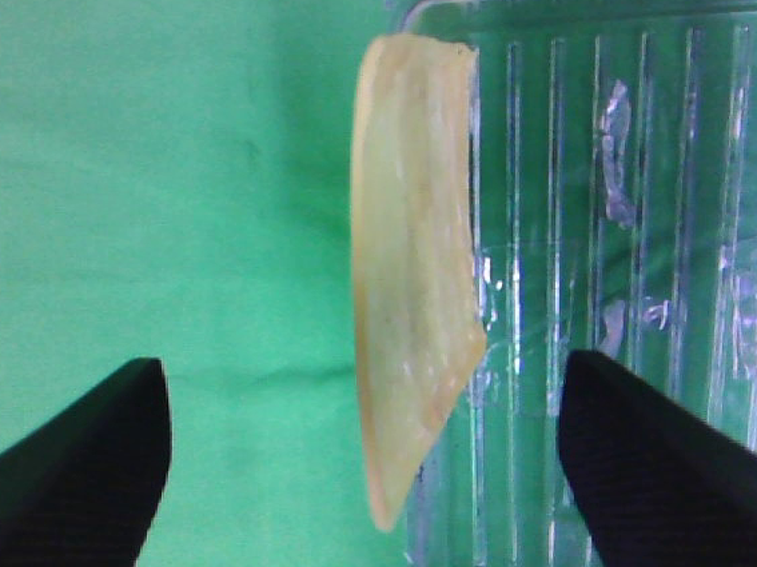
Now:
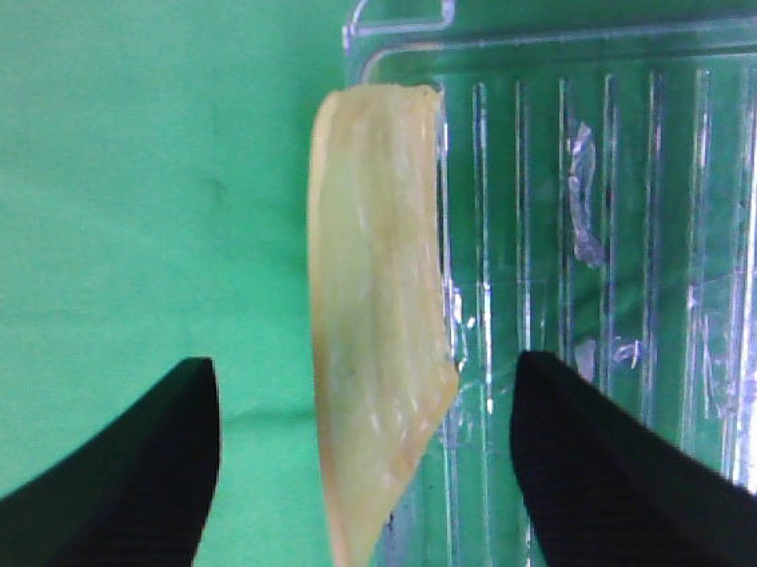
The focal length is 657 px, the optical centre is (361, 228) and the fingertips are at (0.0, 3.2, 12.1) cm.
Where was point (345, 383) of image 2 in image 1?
[382, 331]
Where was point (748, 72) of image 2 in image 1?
out of view
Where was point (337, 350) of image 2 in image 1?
[375, 299]
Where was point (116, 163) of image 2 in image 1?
[152, 123]
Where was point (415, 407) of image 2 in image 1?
[445, 363]
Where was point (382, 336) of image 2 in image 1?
[416, 291]
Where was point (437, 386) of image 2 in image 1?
[465, 344]
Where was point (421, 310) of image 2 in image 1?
[452, 268]
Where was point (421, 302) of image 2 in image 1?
[452, 261]
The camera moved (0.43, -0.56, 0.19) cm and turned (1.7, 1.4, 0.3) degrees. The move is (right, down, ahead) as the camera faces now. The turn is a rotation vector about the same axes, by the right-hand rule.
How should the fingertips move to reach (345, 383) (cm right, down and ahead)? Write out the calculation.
Match in image 1: (382, 331)
Lens distortion: small
With the camera's turn undone = (382, 331) rotated by (-1.7, -1.4, -0.3) degrees = (367, 351)
Parallax in y = 351 − 383 = -32 px
Pixels from centre = 351 − 228 = 123 px
Depth = (focal length × move down − pixels from centre × move ahead) ÷ parallax = (657 × (-0.56) − 123 × 0.19) ÷ (-32) = (-367.92 − 23.37) ÷ (-32) = -391.29 ÷ (-32) = 12.2 cm
Right of the camera = (x − centre x) × depth ÷ focal length = (345 − 361) × 12.2 ÷ 657 = -0.3 cm
Down from the camera = (y − centre y) × depth ÷ focal length = (383 − 228) × 12.2 ÷ 657 = 2.9 cm
Offset = (right, down, depth) − fingertips = (-0.3, 2.9, 12.2) − (0.0, 3.2, 12.1) = (-0.3, -0.3, 0.1) cm
Would the fingertips close on that exact spot? yes
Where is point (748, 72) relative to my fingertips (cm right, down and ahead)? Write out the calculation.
Match in image 1: out of view, so can't triangulate
Depth by eye ≈ 16.5 cm
Right of the camera = (x − centre x) × depth ÷ focal length = (748 − 361) × 16.5 ÷ 657 = 9.7 cm
Down from the camera = (y − centre y) × depth ÷ focal length = (72 − 228) × 16.5 ÷ 657 = -3.9 cm
Offset = (right, down, depth) − fingertips = (9.7, -3.9, 16.5) − (0.0, 3.2, 12.1) = (9.7, -7.1, 4.4) cm
Would the fingertips close on that exact spot? no
